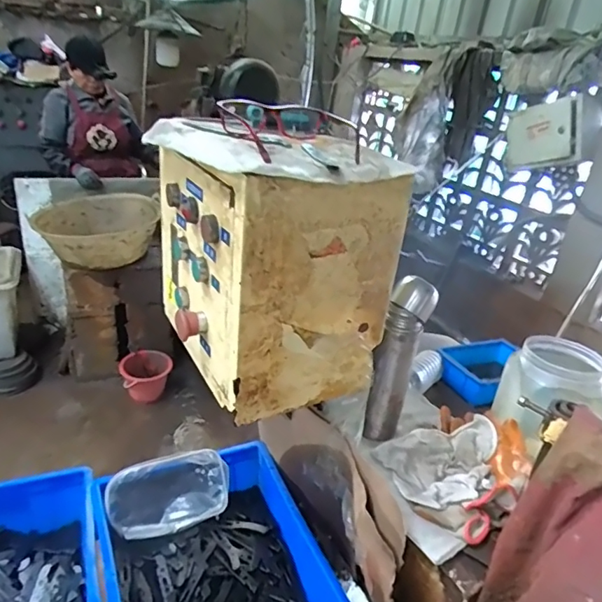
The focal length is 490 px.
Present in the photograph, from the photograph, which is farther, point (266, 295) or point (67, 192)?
point (67, 192)

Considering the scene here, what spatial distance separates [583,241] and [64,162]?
256.5 cm

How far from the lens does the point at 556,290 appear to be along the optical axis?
2568mm

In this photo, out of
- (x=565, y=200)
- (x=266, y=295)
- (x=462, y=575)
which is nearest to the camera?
(x=266, y=295)

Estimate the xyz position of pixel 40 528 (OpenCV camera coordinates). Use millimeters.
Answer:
(-438, 382, 817)

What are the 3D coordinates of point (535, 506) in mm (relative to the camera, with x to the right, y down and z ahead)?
(251, 220, 521)

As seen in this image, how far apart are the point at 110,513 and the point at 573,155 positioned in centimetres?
235.4

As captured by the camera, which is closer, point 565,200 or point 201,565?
point 201,565

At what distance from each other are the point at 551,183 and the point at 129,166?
84.71 inches

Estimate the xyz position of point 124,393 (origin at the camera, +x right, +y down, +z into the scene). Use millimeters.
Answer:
(-731, 382, 2023)

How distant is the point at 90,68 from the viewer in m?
2.13

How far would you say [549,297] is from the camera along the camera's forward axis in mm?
2588

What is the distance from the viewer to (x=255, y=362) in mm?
531

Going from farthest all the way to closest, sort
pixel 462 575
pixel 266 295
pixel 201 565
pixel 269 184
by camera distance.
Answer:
pixel 201 565
pixel 462 575
pixel 266 295
pixel 269 184

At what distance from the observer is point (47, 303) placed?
2383 mm

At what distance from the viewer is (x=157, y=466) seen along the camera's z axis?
82.0 cm

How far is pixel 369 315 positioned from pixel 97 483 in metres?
0.54

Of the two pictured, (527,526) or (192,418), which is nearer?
(527,526)

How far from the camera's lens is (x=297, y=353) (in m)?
0.55

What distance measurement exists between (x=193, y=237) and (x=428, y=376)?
49.9 cm

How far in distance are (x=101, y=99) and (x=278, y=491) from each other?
7.324ft

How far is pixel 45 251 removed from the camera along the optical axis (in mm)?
2245

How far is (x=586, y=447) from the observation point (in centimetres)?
49.4
